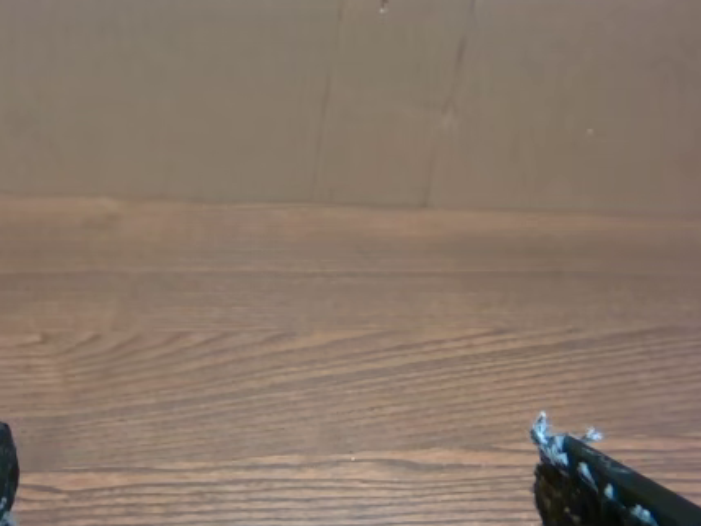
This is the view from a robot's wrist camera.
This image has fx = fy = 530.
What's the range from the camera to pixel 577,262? Around 60.3 centimeters
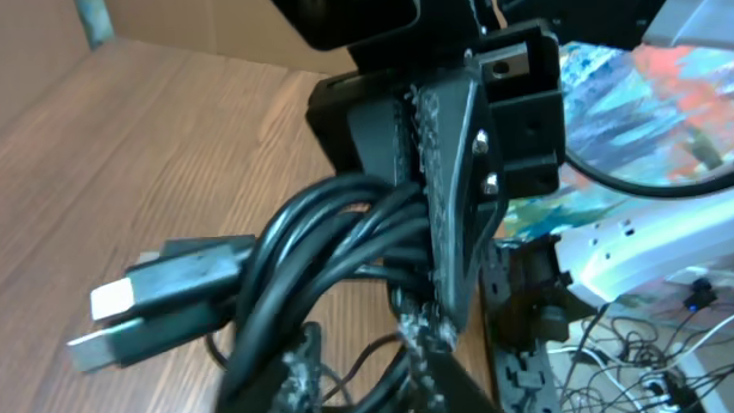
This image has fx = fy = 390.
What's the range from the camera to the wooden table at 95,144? Around 60.7 centimeters
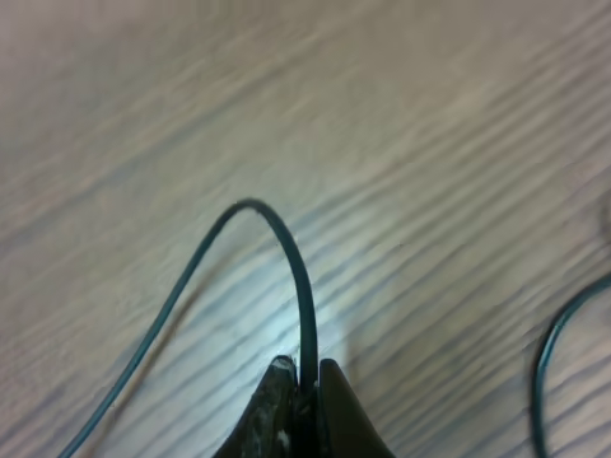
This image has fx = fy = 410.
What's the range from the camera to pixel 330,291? Around 19.8 centimeters
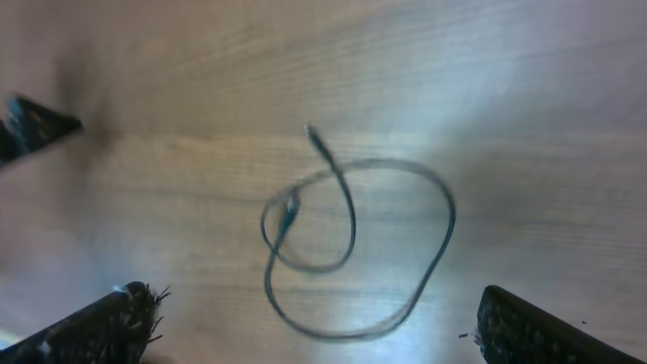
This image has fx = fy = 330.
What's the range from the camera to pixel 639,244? Around 25.1 centimeters
